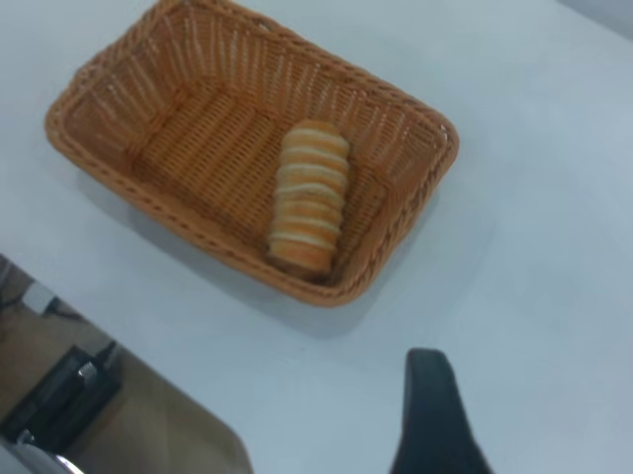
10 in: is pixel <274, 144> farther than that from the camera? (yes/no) Yes
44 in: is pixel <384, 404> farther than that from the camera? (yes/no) No
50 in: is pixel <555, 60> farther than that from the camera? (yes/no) No
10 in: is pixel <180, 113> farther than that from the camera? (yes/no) Yes
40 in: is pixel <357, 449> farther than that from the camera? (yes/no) No
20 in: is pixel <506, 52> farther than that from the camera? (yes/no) Yes
